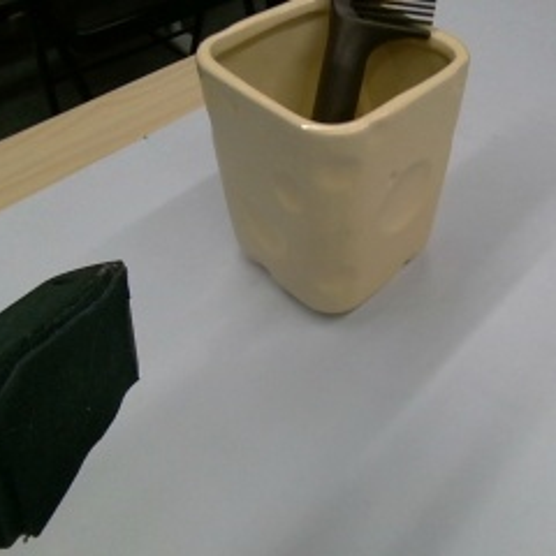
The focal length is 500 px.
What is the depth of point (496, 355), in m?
0.232
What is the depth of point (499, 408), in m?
0.215
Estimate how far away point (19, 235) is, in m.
0.275
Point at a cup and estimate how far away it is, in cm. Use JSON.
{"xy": [330, 184], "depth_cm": 17.1}
